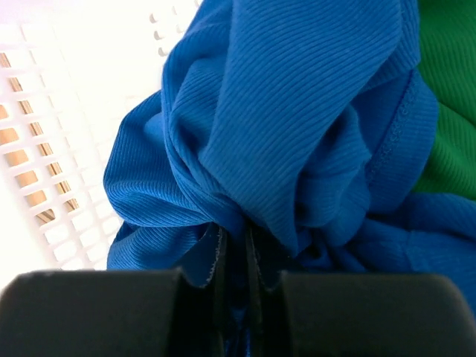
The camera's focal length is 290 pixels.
Relative to my fingers, the green garment at (448, 21) is on my right.
Measured against the claw, the blue garment at (290, 120) lies right.
Along where the gripper points, the separation between its tips and the green garment at (448, 21) is 28 millimetres.
